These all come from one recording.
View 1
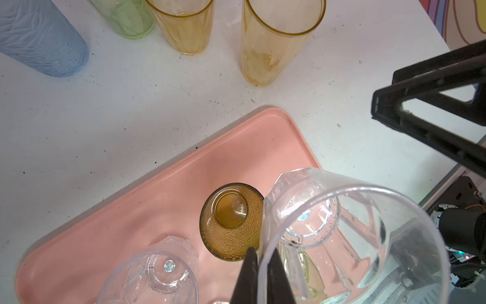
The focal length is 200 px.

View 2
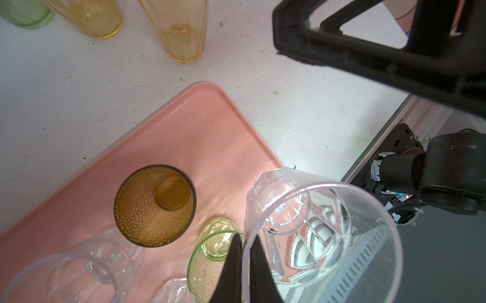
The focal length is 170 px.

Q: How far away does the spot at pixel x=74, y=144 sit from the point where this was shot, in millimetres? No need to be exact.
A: 224 millimetres.
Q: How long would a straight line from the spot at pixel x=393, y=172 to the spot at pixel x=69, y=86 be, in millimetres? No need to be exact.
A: 479 millimetres.
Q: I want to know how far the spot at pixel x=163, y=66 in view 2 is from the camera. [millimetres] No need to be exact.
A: 254 millimetres.
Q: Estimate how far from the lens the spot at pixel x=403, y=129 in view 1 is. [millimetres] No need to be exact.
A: 109 millimetres.
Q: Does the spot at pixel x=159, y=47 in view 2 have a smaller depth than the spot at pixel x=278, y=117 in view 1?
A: Yes.
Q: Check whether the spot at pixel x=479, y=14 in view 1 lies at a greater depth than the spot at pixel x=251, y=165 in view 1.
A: Yes.
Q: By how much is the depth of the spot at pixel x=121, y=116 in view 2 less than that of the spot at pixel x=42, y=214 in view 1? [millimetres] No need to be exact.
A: 36 millimetres.
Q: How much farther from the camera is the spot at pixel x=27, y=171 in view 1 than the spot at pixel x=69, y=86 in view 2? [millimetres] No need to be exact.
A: 49 millimetres.
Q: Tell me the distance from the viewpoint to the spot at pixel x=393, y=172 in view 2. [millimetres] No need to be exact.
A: 264 millimetres.
